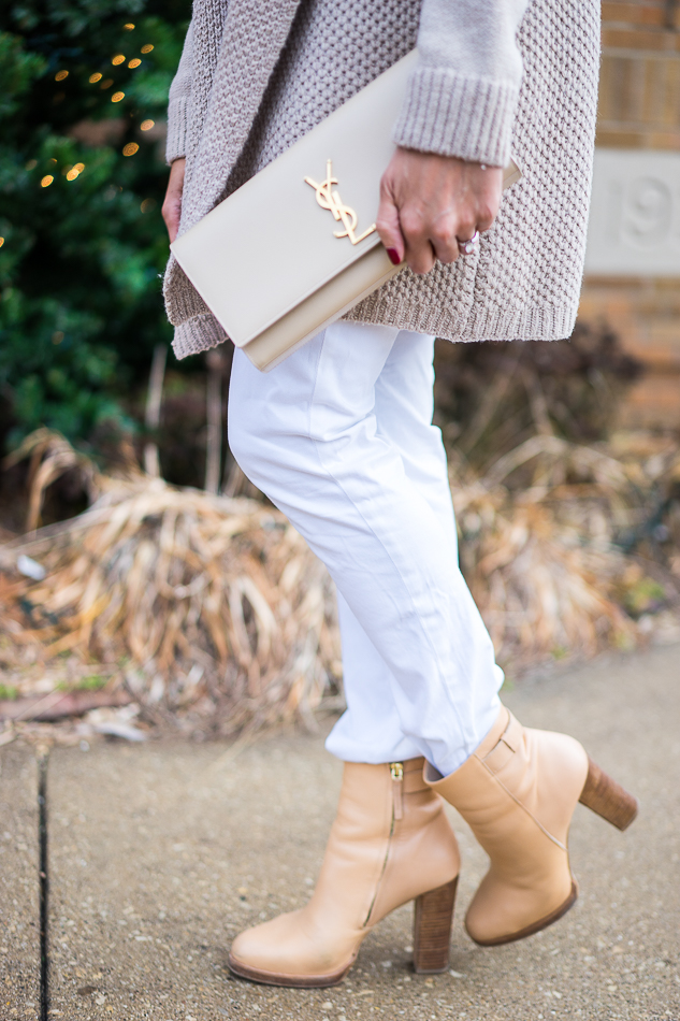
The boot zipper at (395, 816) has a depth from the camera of 1.26 meters.
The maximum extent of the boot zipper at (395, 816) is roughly 0.16 meters.
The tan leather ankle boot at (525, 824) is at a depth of 1.24 meters.
